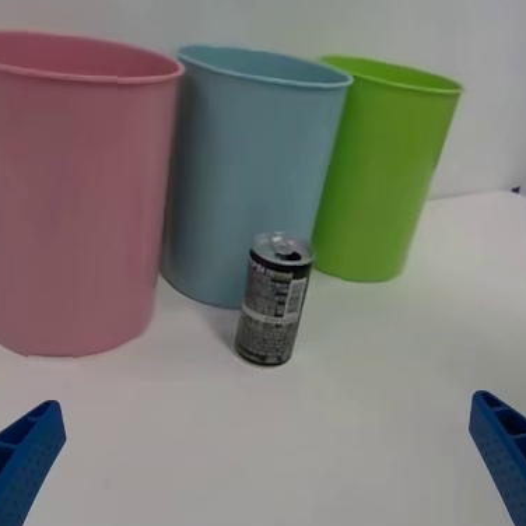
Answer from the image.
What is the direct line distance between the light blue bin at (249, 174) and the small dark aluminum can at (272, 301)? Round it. 12 centimeters
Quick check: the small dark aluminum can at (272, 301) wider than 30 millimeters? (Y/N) Y
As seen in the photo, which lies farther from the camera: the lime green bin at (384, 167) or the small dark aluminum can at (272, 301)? the lime green bin
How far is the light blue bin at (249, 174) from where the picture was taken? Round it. 47 centimeters
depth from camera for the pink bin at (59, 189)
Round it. 37 centimeters
